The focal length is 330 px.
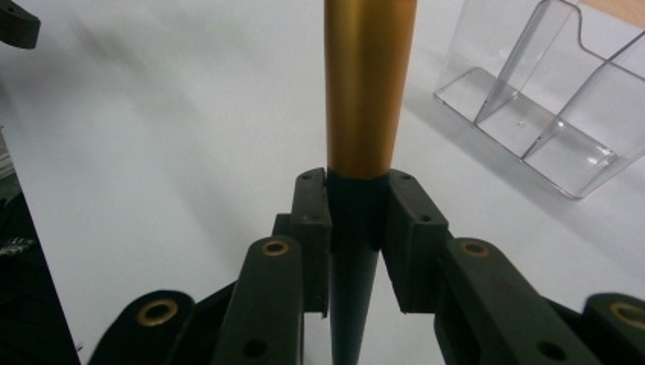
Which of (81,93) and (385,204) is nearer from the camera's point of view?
(385,204)

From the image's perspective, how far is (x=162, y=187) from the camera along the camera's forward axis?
230mm

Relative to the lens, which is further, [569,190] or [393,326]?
[569,190]

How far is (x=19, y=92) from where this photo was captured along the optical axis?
0.282m

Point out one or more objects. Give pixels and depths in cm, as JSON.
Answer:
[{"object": "gold shaft", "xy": [370, 84], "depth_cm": 7.2}]

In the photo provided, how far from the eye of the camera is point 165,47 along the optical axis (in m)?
0.309

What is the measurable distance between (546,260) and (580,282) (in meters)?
0.019

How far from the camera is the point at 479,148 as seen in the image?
9.40 inches

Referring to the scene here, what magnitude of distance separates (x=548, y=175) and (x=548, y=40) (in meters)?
0.092

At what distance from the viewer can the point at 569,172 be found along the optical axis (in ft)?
0.677

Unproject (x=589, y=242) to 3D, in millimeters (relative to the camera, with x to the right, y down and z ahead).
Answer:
(163, 37, 200)

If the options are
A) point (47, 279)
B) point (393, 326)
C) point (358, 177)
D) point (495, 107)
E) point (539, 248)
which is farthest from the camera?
point (47, 279)

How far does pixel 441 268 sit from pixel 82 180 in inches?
10.08

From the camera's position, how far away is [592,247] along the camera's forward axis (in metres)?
0.198

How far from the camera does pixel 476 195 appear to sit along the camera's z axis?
0.718 ft

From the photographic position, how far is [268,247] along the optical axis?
0.232 ft

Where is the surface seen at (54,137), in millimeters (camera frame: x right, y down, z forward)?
(-209, -35, 256)

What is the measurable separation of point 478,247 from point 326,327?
131 mm
